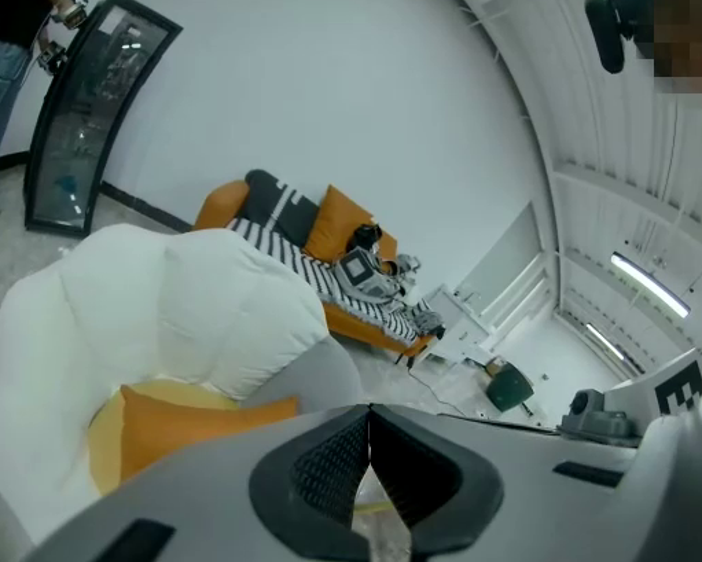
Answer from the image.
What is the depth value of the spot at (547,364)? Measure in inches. Roughly 149.6in.
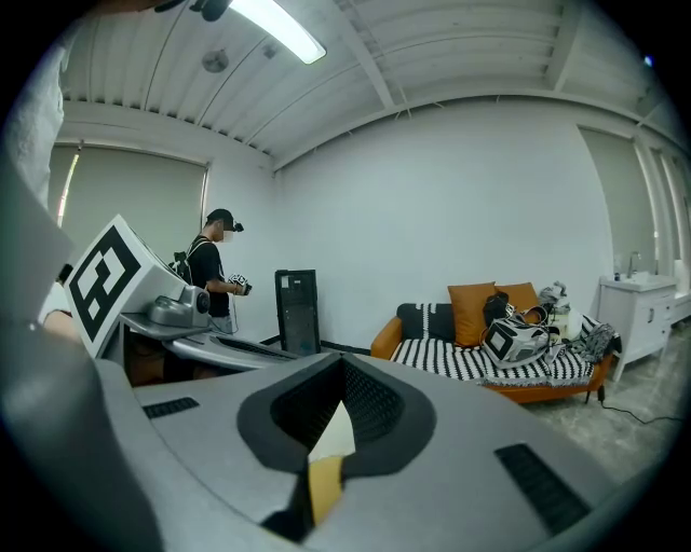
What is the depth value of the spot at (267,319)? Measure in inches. Roughly 87.3in.
